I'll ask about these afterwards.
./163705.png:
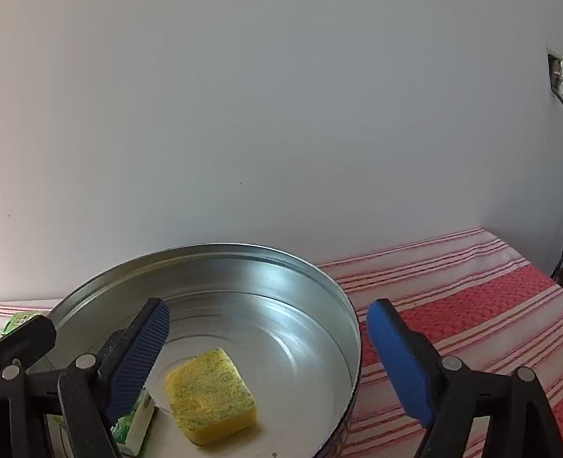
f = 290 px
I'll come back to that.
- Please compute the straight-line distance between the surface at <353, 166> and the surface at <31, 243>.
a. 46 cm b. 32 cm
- a
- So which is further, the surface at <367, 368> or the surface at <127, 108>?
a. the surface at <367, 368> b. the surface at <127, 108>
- b
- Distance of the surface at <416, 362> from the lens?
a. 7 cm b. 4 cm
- a
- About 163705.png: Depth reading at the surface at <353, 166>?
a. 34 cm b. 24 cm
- a
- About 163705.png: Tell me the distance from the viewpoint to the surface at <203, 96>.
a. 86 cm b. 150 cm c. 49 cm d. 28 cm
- d
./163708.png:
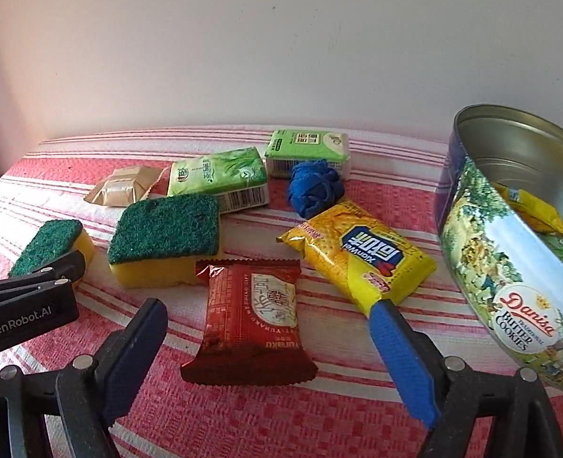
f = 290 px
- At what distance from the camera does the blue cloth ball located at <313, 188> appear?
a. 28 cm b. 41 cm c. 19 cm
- c
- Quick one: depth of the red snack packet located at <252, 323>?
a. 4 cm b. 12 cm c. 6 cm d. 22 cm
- b
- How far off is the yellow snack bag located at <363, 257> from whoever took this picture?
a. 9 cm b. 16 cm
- b
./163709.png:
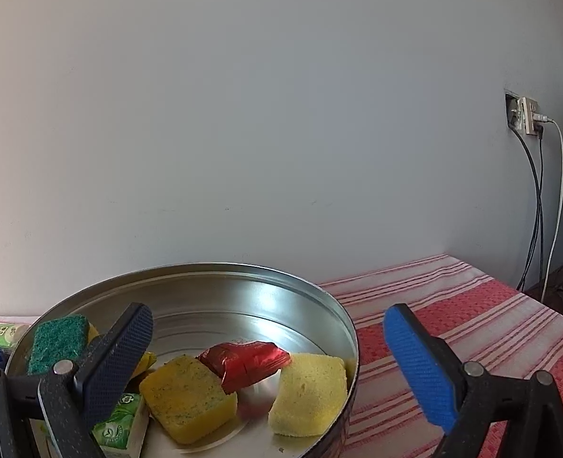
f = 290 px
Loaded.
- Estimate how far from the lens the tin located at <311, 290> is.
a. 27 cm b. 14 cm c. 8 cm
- a
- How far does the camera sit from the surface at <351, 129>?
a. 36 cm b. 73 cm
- a
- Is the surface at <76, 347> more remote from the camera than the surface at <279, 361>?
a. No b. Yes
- a
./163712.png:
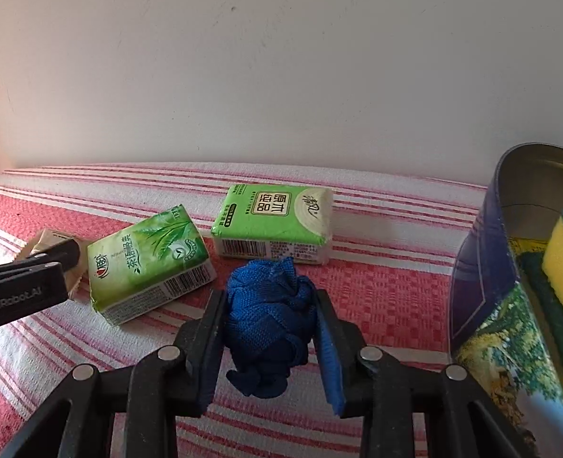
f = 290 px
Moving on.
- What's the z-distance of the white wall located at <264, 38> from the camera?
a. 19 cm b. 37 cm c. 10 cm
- a
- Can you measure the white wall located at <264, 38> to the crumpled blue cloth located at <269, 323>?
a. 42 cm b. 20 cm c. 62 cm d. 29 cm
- b
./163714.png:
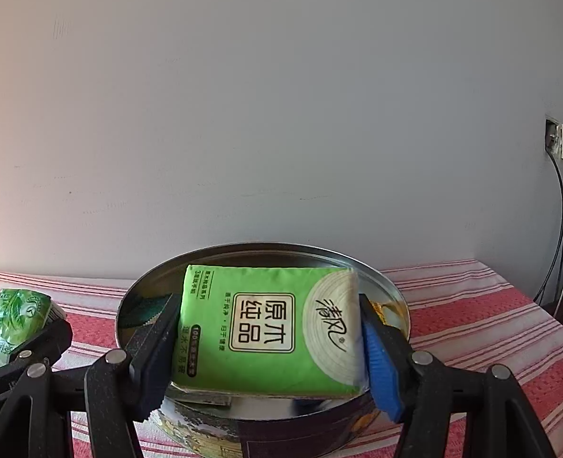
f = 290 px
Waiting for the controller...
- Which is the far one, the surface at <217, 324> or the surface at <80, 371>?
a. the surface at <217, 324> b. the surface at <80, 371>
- a
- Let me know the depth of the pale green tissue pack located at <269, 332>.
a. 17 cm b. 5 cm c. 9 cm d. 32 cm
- c
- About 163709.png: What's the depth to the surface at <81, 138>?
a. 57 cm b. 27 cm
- b
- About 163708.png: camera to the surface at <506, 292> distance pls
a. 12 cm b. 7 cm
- a
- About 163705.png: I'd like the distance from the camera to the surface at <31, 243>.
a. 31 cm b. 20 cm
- a
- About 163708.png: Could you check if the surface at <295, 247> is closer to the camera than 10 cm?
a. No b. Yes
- a
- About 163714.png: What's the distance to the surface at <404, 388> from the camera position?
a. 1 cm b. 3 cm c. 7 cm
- c
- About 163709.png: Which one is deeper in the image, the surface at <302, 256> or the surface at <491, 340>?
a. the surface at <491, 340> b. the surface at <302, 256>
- b
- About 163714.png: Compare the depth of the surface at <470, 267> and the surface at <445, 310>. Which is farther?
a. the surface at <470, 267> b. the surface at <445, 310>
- a
